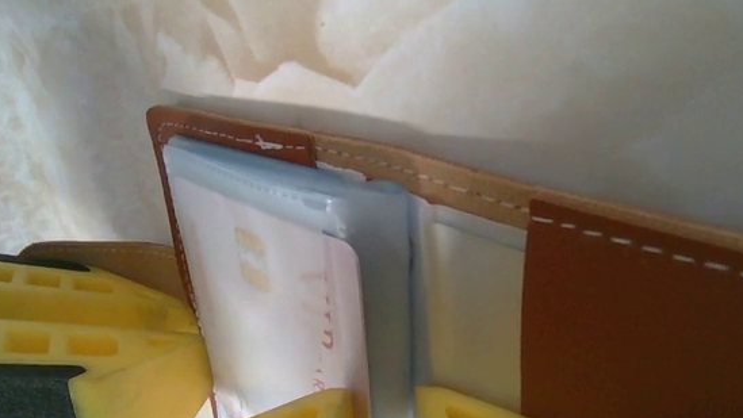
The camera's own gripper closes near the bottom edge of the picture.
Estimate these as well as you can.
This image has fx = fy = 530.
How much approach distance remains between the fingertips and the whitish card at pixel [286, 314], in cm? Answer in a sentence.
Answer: Measured along the approach axis, the fingertips are short of the whitish card at pixel [286, 314] by 1.0 cm.
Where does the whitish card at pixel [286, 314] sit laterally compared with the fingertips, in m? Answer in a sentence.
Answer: For the fingers to line up with the whitish card at pixel [286, 314], the hand should shift 0.018 m to the left.
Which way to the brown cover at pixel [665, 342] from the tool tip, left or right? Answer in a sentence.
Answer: To line up with the brown cover at pixel [665, 342], the gripper must shift right.
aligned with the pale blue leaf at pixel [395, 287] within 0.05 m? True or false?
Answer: true
